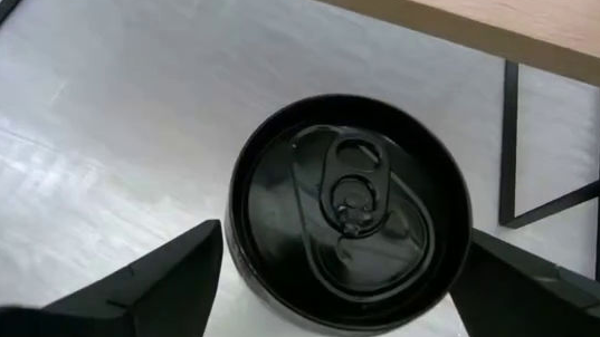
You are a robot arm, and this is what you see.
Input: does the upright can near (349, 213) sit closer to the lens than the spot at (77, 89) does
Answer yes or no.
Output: yes
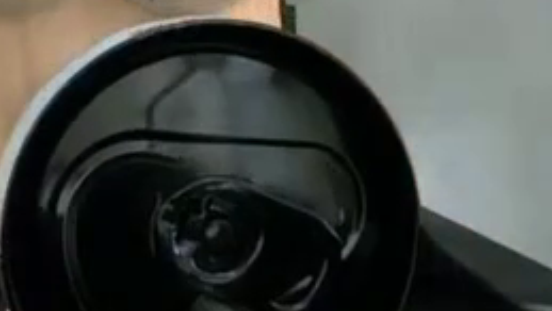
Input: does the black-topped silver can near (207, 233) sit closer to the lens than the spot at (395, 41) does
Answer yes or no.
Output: yes
